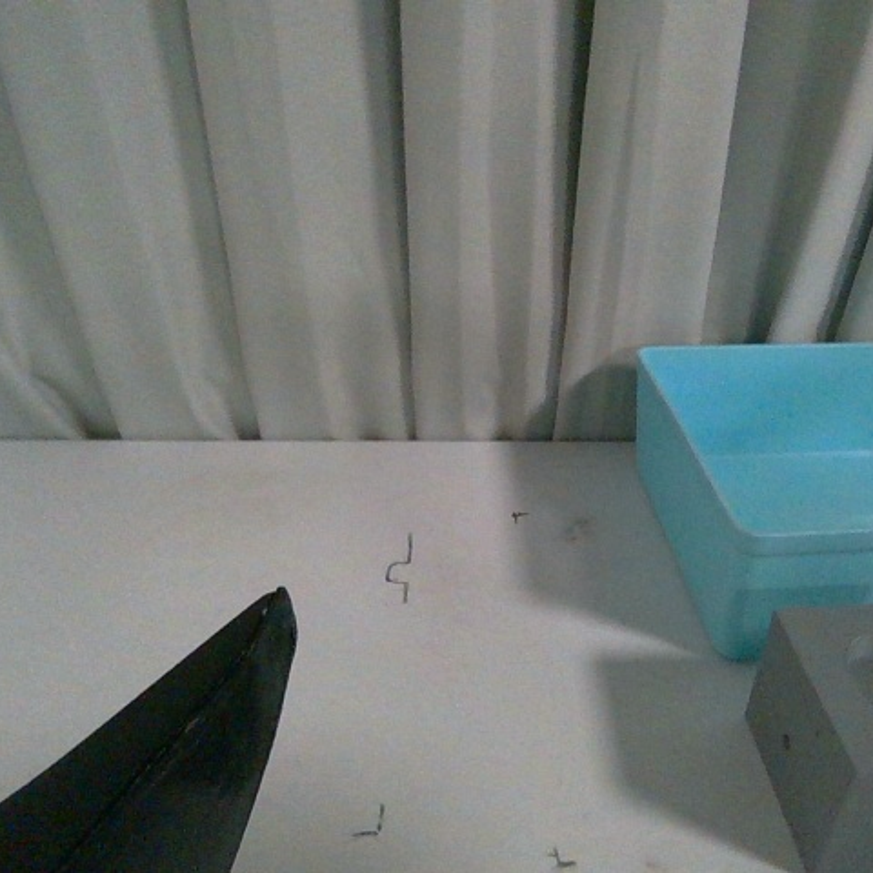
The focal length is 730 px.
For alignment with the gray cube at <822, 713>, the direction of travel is right.
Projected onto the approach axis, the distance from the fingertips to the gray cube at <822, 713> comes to 13.0 centimeters.
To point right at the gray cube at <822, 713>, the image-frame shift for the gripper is down.
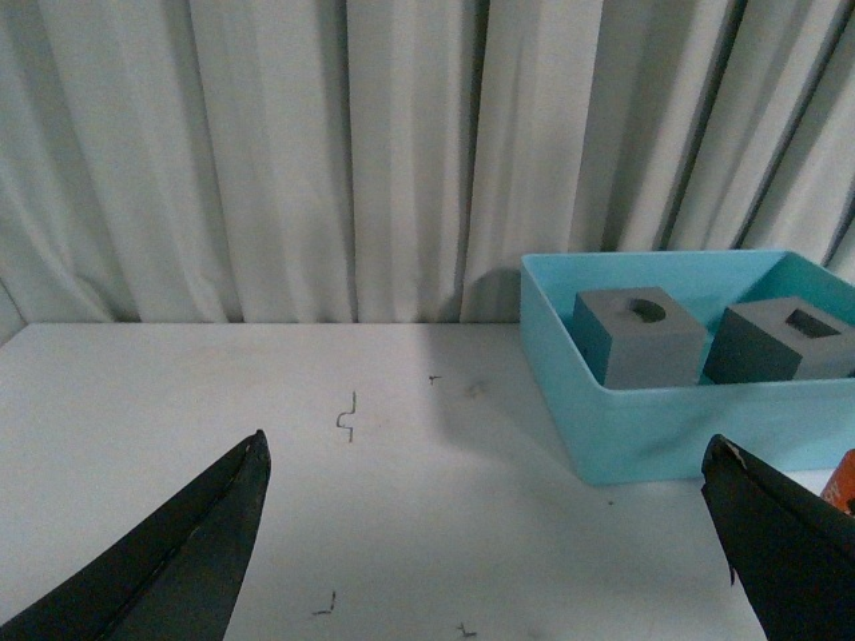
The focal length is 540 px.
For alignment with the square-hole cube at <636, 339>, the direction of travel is right.
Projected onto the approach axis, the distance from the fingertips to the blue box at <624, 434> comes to 22.3 centimeters.
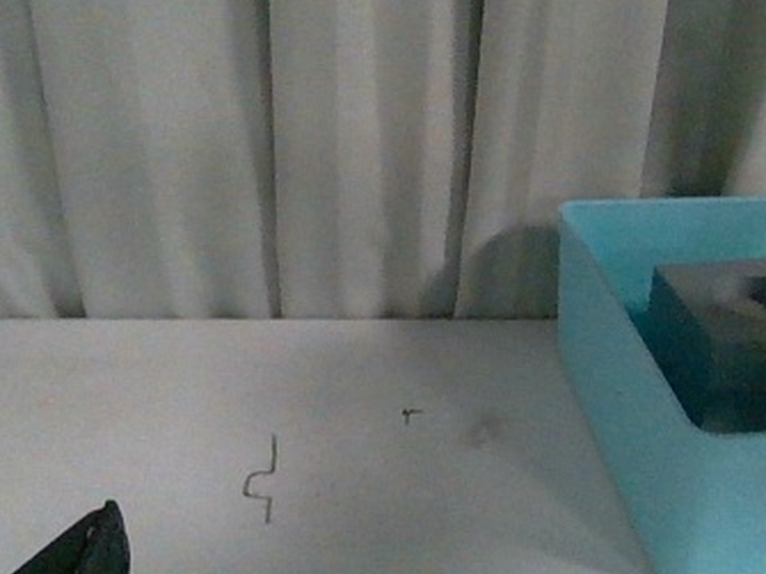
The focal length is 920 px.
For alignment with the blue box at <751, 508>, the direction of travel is right.
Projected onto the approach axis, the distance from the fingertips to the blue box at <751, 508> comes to 22.2 centimeters.
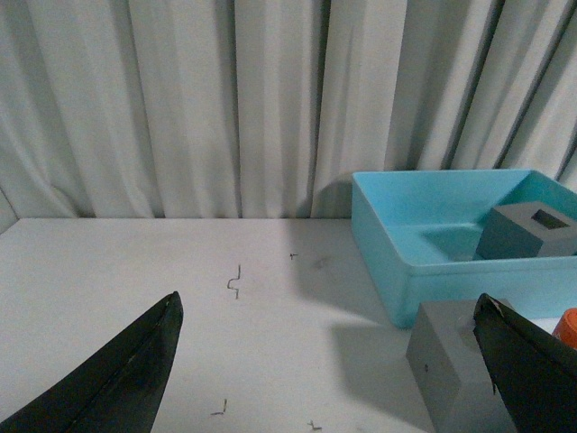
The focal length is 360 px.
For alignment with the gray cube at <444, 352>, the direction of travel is right.
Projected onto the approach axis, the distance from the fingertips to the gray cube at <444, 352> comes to 13.1 centimeters.
